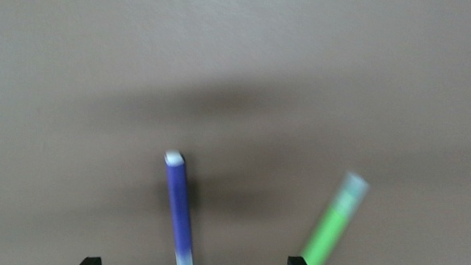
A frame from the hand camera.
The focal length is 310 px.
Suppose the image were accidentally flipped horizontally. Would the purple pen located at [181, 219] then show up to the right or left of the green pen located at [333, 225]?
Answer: Right.
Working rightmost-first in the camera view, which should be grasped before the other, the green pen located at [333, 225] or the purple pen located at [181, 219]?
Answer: The green pen.
